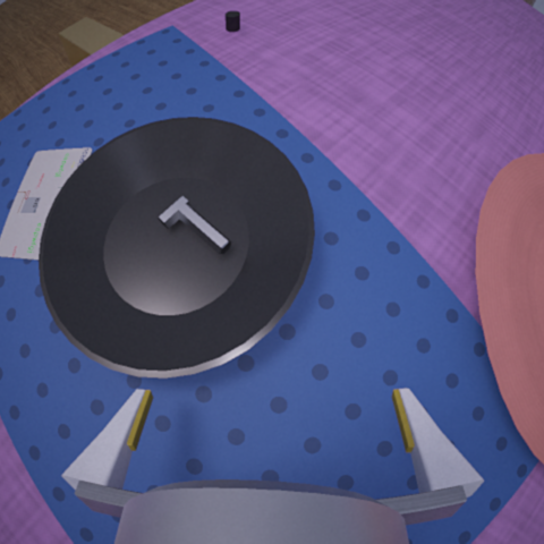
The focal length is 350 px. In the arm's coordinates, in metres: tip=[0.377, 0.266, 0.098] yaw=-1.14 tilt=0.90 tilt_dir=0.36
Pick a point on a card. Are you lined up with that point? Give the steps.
Card: pixel (36, 201)
Going straight down, the gripper lands at: (268, 398)
Gap right in the picture ≈ -0.159 m
Gap up in the picture ≈ 0.114 m
Picture right, in the arm's axes = (cos(yaw), sin(yaw)) = (cos(-1.14), sin(-1.14)) = (0.418, -0.909)
Picture up, in the arm's axes = (-sin(yaw), cos(yaw)) = (0.909, 0.418)
Move = gap right · picture right + gap up · picture up = -0.159 · (0.418, -0.909) + 0.114 · (0.909, 0.418) = (0.037, 0.192) m
Target = tip + move = (0.377, 0.266) + (0.037, 0.192) = (0.414, 0.458) m
Distance to move = √(0.037² + 0.192²) = 0.196 m
Lined up (within 0.02 m)? 0.196 ≥ 0.02, so no
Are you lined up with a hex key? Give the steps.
Hex key: pixel (195, 224)
Going straight down, the gripper lands at: (268, 398)
Gap right in the picture ≈ -0.039 m
Gap up in the picture ≈ 0.086 m
Picture right, in the arm's axes = (cos(yaw), sin(yaw)) = (cos(-1.14), sin(-1.14)) = (0.418, -0.909)
Picture up, in the arm's axes = (-sin(yaw), cos(yaw)) = (0.909, 0.418)
Move = gap right · picture right + gap up · picture up = -0.039 · (0.418, -0.909) + 0.086 · (0.909, 0.418) = (0.062, 0.071) m
Target = tip + move = (0.377, 0.266) + (0.062, 0.071) = (0.439, 0.337) m
Distance to move = √(0.062² + 0.071²) = 0.094 m
Lined up (within 0.02 m)? 0.094 ≥ 0.02, so no
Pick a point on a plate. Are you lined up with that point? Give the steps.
Plate: pixel (171, 274)
Going straight down, the gripper lands at: (268, 398)
Gap right in the picture ≈ -0.051 m
Gap up in the picture ≈ 0.061 m
Picture right, in the arm's axes = (cos(yaw), sin(yaw)) = (cos(-1.14), sin(-1.14)) = (0.418, -0.909)
Picture up, in the arm's axes = (-sin(yaw), cos(yaw)) = (0.909, 0.418)
Move = gap right · picture right + gap up · picture up = -0.051 · (0.418, -0.909) + 0.061 · (0.909, 0.418) = (0.034, 0.072) m
Target = tip + move = (0.377, 0.266) + (0.034, 0.072) = (0.411, 0.338) m
Distance to move = √(0.034² + 0.072²) = 0.080 m
Lined up (within 0.02 m)? 0.080 ≥ 0.02, so no
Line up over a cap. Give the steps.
Cap: pixel (232, 20)
Going straight down, the gripper lands at: (268, 398)
Gap right in the picture ≈ -0.038 m
Gap up in the picture ≈ 0.301 m
Picture right, in the arm's axes = (cos(yaw), sin(yaw)) = (cos(-1.14), sin(-1.14)) = (0.418, -0.909)
Picture up, in the arm's axes = (-sin(yaw), cos(yaw)) = (0.909, 0.418)
Move = gap right · picture right + gap up · picture up = -0.038 · (0.418, -0.909) + 0.301 · (0.909, 0.418) = (0.258, 0.160) m
Target = tip + move = (0.377, 0.266) + (0.258, 0.160) = (0.635, 0.426) m
Distance to move = √(0.258² + 0.160²) = 0.304 m
Lined up before moving (within 0.02 m)? 0.304 ≥ 0.02, so no
